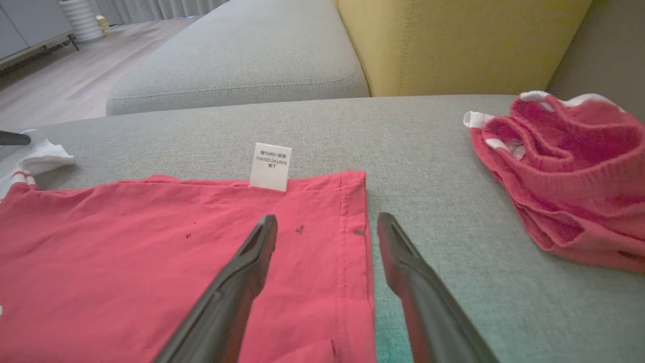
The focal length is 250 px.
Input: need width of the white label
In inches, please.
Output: 1.0
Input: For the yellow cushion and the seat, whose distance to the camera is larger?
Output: yellow cushion
